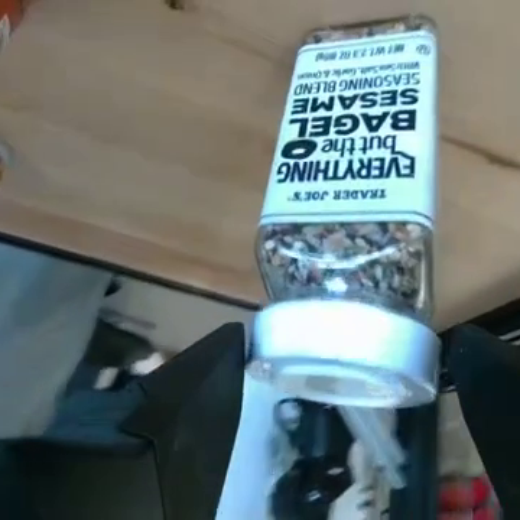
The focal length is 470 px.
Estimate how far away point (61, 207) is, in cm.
27.4
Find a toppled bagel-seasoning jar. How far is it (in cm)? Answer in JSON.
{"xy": [344, 337], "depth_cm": 9.2}
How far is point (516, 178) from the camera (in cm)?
19.7
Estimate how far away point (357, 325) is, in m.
0.093
